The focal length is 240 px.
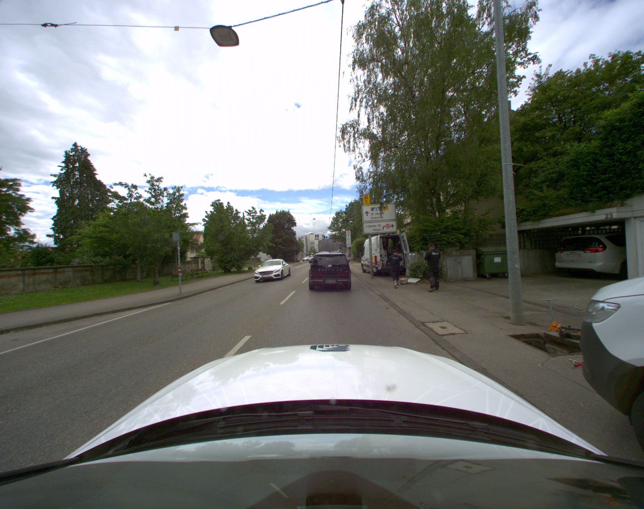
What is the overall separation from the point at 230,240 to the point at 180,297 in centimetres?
1429

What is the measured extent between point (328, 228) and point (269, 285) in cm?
4213

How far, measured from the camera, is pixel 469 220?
11.1 meters

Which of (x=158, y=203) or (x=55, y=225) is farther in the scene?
(x=55, y=225)

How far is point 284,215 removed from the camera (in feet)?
170

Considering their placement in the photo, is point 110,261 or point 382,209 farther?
point 110,261

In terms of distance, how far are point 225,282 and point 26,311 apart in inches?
342

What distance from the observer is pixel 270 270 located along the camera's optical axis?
15974mm

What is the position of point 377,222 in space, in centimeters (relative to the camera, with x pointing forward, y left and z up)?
(1670, -353, 212)

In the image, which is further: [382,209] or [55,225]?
[55,225]

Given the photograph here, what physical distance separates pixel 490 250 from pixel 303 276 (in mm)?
11606

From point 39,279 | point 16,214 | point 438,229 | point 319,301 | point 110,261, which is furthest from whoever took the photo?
point 16,214

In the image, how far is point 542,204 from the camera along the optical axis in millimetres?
10198

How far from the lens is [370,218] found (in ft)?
48.1

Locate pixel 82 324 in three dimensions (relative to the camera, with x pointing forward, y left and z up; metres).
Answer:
(6.76, 6.86, -1.97)

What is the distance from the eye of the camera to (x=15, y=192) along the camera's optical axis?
3138 cm

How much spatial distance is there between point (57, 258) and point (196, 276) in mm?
10961

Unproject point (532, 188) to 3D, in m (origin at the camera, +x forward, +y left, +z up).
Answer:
(11.21, -9.57, 2.95)

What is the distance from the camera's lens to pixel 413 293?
344 inches

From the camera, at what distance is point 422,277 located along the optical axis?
11420 mm

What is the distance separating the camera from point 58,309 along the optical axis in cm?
836

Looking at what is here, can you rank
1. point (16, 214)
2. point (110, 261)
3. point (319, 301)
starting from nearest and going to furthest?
point (319, 301) < point (110, 261) < point (16, 214)

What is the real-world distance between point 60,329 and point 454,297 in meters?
11.1
